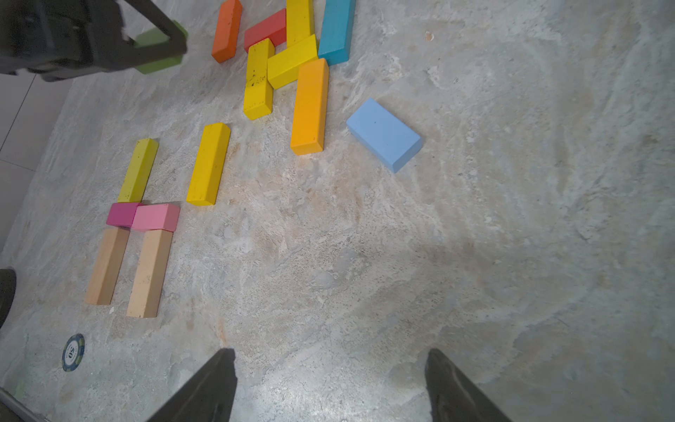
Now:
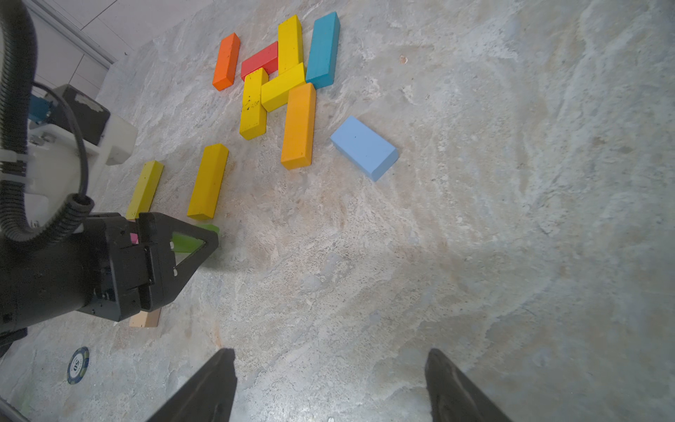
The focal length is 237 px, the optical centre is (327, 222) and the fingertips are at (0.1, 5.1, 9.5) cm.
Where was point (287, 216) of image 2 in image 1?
[296, 206]
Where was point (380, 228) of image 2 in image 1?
[400, 224]
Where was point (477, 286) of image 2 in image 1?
[506, 292]
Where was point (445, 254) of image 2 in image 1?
[471, 255]
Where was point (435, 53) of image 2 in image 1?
[466, 31]
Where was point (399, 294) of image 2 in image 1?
[420, 297]
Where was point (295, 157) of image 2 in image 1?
[307, 142]
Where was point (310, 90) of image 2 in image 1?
[323, 67]
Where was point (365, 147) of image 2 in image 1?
[385, 134]
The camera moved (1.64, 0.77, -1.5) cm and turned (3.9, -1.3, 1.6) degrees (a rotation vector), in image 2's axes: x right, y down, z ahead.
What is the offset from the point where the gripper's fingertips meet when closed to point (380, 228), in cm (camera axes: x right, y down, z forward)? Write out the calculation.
In image 1: (400, 224)
Lens distortion: small
Without the rotation = (400, 224) rotated by (-3.9, 1.3, -1.6) degrees = (406, 238)
Disparity in x = 406 - 380 = 26 px
Pixels from centre = 406 - 327 = 79 px
Depth = (focal length · move right - pixels from centre · move ahead) / disparity = (237 · 1.64 - 79 · (-1.5)) / 26 = (388.68 - (-118.5)) / 26 = 507.18 / 26 = 19.5 cm
Right of the camera = (x - centre x) · depth / focal length = (380 - 327) · 19.5 / 237 = 4.4 cm
Down from the camera = (y - centre y) · depth / focal length = (228 - 222) · 19.5 / 237 = 0.5 cm
From the fingertips = (right, down, depth) - fingertips = (4.4, 0.5, 19.5) - (0.1, 5.1, 9.5) = (4.3, -4.6, 10.0) cm
Between the fingers? no
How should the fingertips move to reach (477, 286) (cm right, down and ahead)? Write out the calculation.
In image 1: (506, 292)
Lens distortion: small
Without the rotation = (506, 292) rotated by (-3.9, 1.3, -1.6) degrees = (521, 306)
Disparity in x = 521 - 477 = 44 px
Pixels from centre = 521 - 327 = 194 px
Depth = (focal length · move right - pixels from centre · move ahead) / disparity = (237 · 1.64 - 194 · (-1.5)) / 44 = (388.68 - (-291)) / 44 = 679.68 / 44 = 15.4 cm
Right of the camera ≈ 9.8 cm
Down from the camera ≈ 3.9 cm
From the fingertips = (right, down, depth) - fingertips = (9.8, 3.9, 15.4) - (0.1, 5.1, 9.5) = (9.7, -1.2, 5.9) cm
Between the fingers? no
